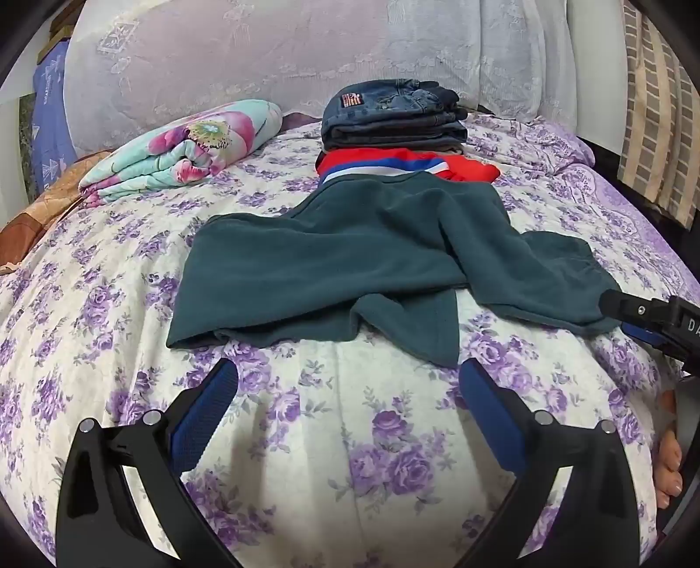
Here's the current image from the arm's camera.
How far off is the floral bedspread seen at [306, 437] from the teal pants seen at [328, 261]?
12.3 cm
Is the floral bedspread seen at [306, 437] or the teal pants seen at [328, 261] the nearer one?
The floral bedspread
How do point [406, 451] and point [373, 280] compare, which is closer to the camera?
Point [406, 451]
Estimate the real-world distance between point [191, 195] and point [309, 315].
29.9 cm
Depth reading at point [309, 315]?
16.8 cm
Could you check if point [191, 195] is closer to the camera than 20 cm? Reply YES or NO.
NO
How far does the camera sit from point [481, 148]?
53.2 cm
